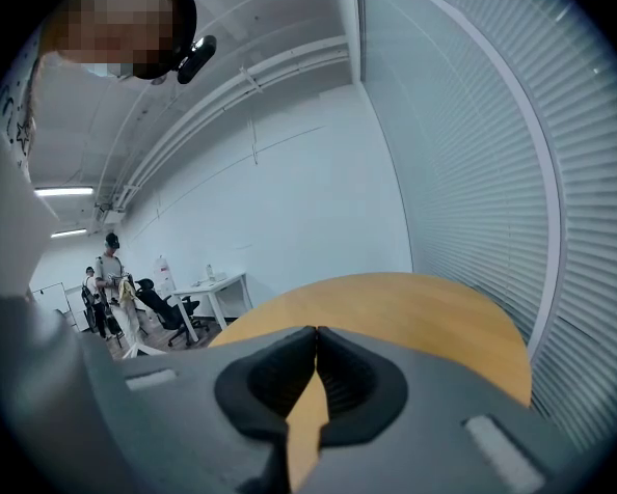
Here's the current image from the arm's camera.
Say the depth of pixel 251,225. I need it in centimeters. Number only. 188.0
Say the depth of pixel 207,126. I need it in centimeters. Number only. 193.1
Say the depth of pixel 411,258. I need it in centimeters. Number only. 115.6
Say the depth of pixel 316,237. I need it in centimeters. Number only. 167.8
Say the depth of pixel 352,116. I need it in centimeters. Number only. 139.2
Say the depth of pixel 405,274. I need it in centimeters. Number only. 72.1
